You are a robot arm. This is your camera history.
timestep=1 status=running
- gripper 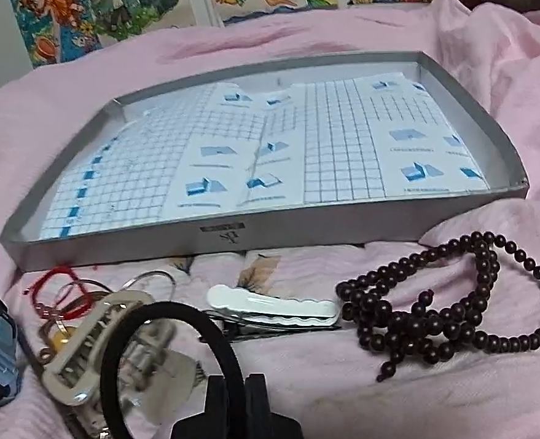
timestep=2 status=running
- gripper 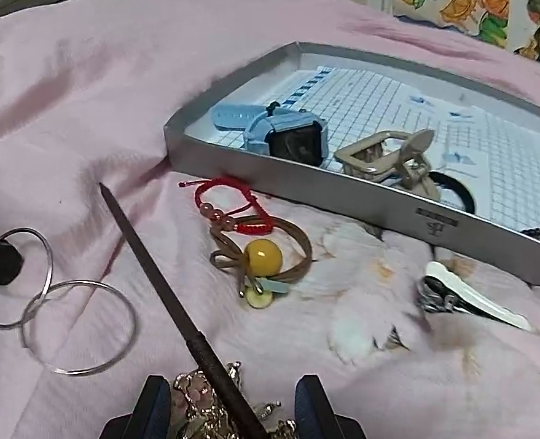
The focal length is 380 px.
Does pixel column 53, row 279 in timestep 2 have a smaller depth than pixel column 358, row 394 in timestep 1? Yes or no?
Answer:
No.
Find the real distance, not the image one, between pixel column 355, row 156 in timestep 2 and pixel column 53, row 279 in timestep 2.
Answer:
18.3cm.
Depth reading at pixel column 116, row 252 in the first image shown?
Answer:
21.8cm.
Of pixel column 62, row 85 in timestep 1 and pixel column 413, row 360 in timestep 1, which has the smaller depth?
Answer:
Pixel column 413, row 360 in timestep 1.
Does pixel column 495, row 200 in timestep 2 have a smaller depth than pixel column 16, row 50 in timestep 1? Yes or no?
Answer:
Yes.
